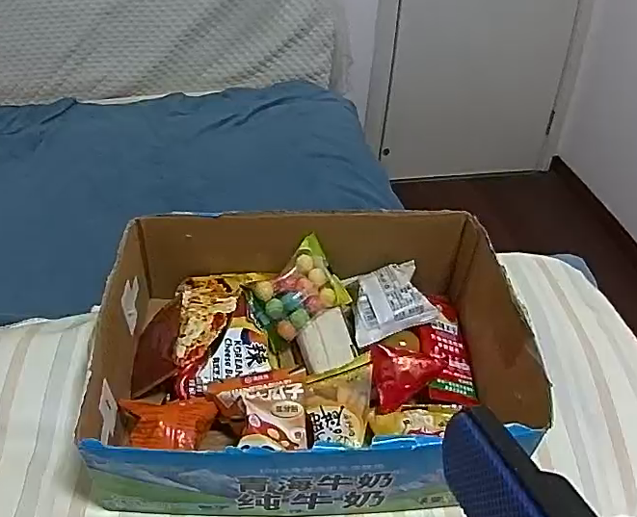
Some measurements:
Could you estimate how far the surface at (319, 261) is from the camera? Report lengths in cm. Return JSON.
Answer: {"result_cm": 57.5}
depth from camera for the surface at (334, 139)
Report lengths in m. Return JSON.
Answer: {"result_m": 1.525}
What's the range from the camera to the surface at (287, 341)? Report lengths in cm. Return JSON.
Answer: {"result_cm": 57.0}
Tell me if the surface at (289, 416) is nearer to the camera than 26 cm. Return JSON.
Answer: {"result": false}
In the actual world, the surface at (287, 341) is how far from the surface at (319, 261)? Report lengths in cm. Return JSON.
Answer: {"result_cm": 8.3}
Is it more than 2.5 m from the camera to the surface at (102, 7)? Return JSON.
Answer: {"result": false}
